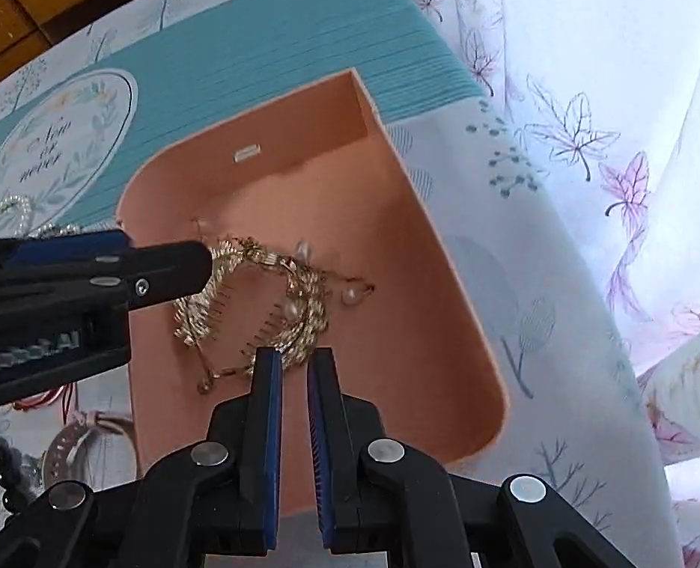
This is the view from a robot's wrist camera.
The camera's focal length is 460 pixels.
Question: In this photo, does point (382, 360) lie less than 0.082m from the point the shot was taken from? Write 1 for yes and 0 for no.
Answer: 0

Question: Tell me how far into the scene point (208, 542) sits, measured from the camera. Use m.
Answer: 0.064m

